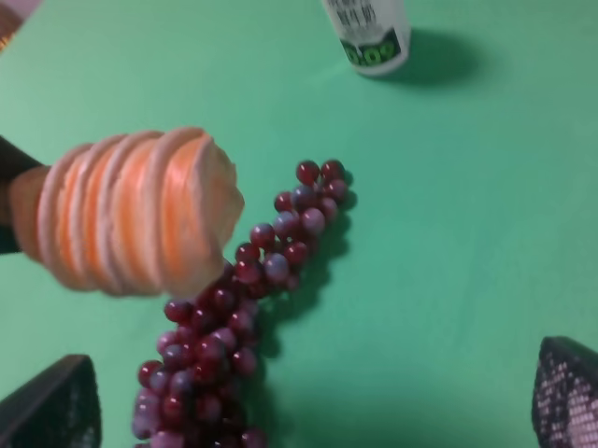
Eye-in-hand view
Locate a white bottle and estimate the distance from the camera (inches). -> <369, 33>, 18 inches
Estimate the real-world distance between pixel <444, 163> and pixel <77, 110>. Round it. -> 18 inches.
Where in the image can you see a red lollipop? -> Red lollipop not visible.
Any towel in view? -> No.
